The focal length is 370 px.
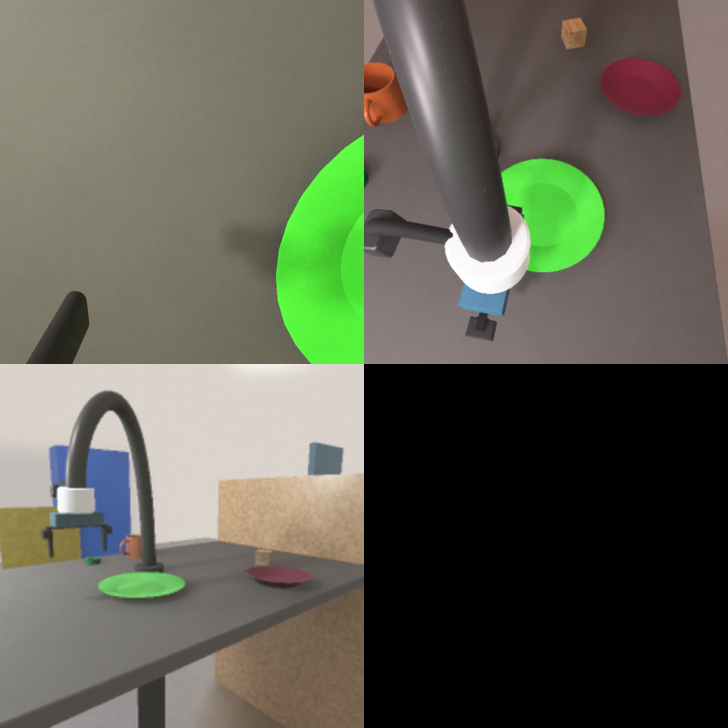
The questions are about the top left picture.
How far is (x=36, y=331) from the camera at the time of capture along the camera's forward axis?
0.888 ft

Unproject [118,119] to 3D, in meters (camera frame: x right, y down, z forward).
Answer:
(-0.037, -0.037, 0.224)

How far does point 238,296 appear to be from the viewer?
254 mm

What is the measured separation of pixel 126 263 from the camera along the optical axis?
0.25 m

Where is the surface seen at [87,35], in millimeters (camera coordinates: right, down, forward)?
(-52, -82, 212)

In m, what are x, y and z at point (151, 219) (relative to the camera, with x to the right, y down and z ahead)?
(-0.019, 0.024, 0.241)

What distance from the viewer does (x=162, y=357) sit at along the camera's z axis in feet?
0.89

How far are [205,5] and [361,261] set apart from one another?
0.18m

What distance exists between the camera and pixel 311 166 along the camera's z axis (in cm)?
22.6

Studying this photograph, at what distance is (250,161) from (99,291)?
0.443 ft

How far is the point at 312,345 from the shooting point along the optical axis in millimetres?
245

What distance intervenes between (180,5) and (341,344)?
0.778 ft

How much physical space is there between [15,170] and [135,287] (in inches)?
4.25

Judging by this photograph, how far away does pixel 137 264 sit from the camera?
251mm

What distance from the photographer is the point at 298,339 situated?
24.2 cm

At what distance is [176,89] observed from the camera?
8.56 inches
